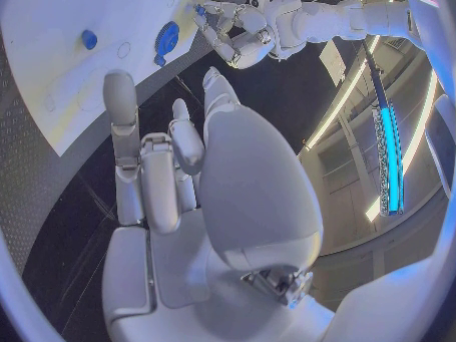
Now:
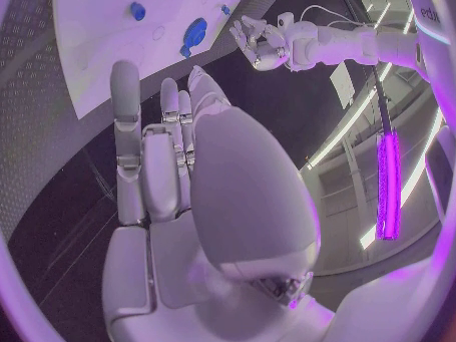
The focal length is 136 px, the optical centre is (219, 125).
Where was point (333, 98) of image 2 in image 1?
[324, 77]
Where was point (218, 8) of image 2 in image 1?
[189, 7]
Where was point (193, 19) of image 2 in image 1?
[162, 25]
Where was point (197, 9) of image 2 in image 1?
[165, 14]
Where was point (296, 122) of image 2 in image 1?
[289, 107]
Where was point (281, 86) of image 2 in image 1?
[270, 74]
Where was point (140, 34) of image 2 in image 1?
[103, 58]
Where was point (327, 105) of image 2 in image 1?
[319, 85]
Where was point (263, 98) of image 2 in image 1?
[253, 89]
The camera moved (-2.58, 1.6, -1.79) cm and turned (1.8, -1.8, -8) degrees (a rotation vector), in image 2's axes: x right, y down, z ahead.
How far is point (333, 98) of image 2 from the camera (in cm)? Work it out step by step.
In image 1: (324, 77)
Lens distortion: too large to triangulate
Depth by eye ≈ 86.3 cm
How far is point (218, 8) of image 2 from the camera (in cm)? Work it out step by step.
In image 1: (189, 7)
Lens distortion: too large to triangulate
Depth by eye ≈ 27.1 cm
